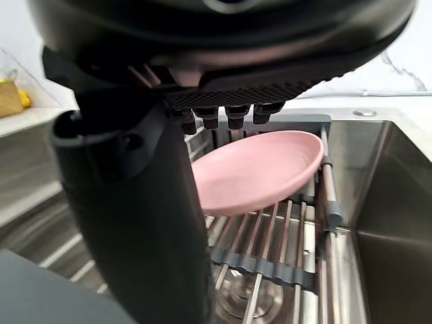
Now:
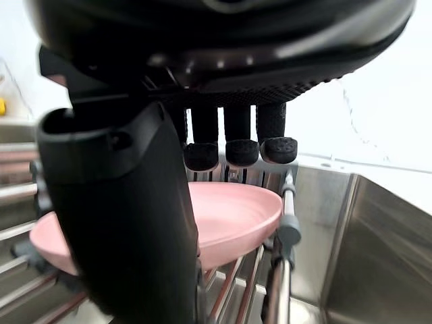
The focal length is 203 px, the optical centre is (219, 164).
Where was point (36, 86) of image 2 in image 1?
hidden
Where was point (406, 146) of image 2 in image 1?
out of view
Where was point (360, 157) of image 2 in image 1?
[395, 88]
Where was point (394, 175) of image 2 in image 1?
[429, 101]
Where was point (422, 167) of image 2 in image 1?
out of view
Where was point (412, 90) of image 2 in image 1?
out of view
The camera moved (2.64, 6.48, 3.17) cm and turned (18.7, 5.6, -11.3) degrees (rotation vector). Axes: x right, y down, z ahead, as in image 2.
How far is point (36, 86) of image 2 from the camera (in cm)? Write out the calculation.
Match in image 1: hidden, so can't triangulate
Estimated depth ≈ 63.9 cm
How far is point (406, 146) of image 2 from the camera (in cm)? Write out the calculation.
Match in image 1: out of view, so can't triangulate
Estimated depth ≈ 35.8 cm
